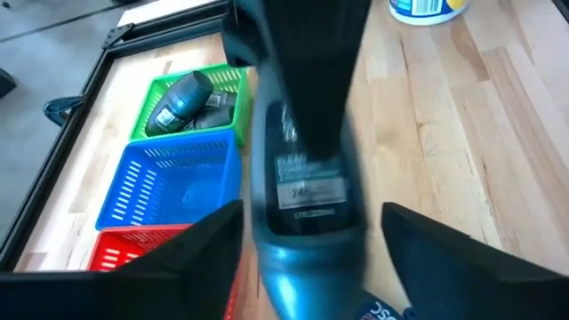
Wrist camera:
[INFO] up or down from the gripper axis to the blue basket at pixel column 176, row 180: down
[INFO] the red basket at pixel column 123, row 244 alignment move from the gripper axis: left by 0.191 m and down by 0.136 m
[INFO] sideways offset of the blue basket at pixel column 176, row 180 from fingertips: left by 0.161 m
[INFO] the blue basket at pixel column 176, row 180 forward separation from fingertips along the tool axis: 0.261 m
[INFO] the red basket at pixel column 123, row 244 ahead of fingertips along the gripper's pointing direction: 0.168 m
